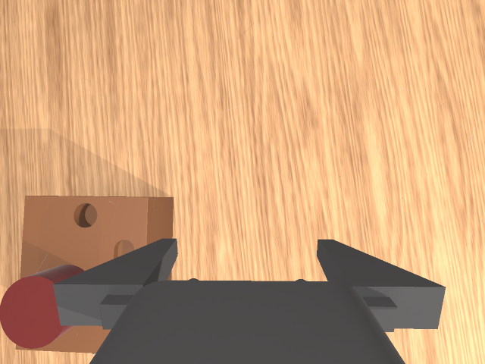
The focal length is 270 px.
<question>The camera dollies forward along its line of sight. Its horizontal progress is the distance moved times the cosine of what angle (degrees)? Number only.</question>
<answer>85</answer>
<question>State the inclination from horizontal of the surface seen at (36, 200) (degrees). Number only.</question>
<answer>0</answer>
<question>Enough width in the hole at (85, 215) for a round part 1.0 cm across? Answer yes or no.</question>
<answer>Yes</answer>
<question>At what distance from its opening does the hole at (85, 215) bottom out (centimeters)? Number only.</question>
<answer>1.5</answer>
